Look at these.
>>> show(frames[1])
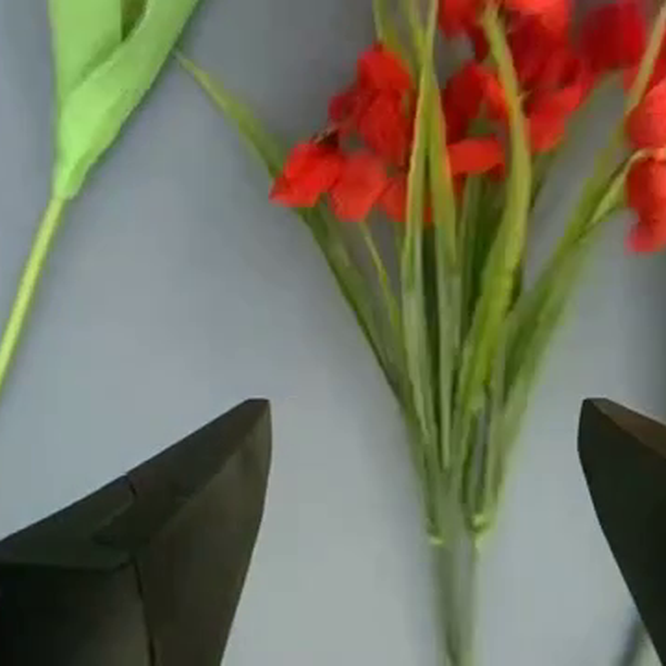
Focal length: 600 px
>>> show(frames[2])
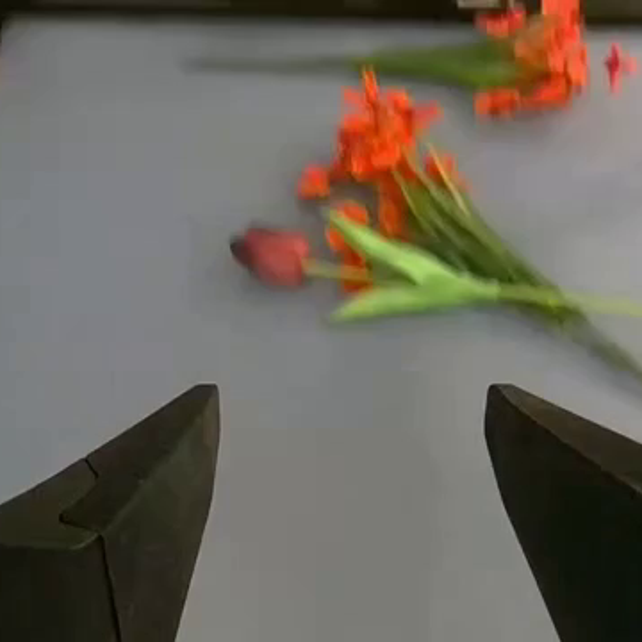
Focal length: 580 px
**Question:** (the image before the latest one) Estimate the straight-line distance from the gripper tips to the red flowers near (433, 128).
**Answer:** My estimate: 71 mm.

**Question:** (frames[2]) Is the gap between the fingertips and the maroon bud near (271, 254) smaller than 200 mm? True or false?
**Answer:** false

